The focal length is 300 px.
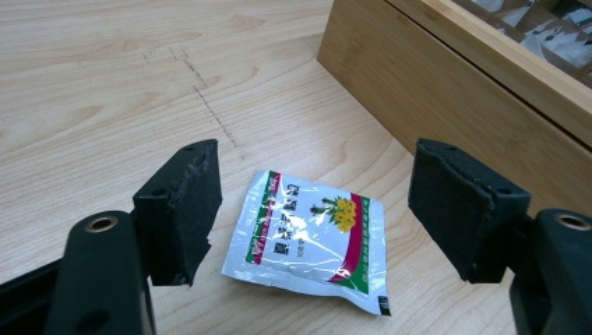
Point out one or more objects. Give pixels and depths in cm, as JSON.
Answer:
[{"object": "sachet", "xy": [307, 242], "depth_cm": 15.7}]

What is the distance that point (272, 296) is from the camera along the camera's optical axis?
5.78 inches

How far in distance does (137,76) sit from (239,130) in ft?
0.282

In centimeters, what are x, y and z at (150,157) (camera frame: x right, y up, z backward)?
(-8.6, 0.6, -17.8)

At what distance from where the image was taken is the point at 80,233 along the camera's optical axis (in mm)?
65

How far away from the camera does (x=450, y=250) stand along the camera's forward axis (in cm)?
8.6

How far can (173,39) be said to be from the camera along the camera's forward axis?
247 mm

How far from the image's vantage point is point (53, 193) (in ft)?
0.506

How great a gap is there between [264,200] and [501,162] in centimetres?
13.7

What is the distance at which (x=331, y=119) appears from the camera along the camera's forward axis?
227 millimetres

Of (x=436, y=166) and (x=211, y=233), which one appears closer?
(x=436, y=166)

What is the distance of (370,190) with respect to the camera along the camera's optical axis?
195 mm

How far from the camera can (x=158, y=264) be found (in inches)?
2.95

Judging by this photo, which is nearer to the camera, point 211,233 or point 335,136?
point 211,233

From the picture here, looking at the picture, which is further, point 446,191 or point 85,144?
point 85,144

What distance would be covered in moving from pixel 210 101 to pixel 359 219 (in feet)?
0.426

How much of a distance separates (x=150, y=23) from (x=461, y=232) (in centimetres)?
27.8

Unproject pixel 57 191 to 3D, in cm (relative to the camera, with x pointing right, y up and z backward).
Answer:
(-12.3, -1.2, -15.5)
